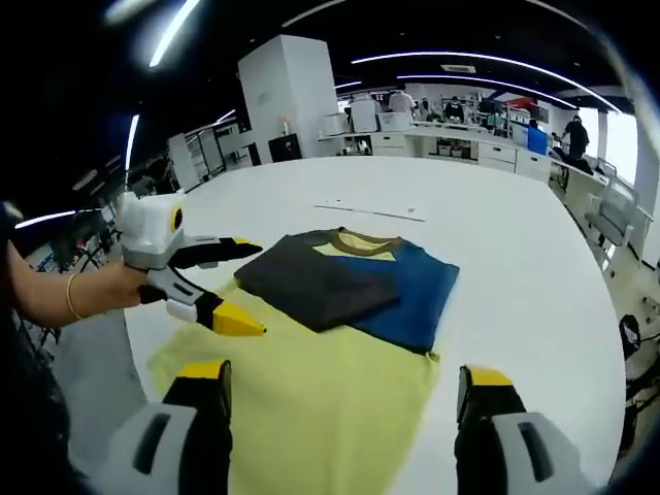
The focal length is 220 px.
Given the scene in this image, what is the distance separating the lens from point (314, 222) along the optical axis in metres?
0.50

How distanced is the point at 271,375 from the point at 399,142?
2.38 metres

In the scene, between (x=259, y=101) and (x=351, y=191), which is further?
(x=259, y=101)

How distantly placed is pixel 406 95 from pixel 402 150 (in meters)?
2.53

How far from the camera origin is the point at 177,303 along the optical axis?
13.0cm

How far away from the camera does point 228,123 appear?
481.6 centimetres

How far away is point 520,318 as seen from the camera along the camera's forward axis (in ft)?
0.69

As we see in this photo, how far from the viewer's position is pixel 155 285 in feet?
0.46

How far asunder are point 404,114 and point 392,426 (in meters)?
2.61

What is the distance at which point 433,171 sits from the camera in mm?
686

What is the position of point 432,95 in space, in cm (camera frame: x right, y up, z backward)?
(251.5, 466.0, -422.4)

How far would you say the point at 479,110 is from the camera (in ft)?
11.75

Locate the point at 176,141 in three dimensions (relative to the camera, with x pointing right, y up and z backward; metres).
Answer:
(-4.646, 3.503, -4.107)

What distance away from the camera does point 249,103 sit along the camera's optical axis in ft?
7.81

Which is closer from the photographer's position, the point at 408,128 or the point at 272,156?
the point at 408,128

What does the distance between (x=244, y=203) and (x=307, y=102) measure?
2.52m

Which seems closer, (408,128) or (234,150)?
(408,128)
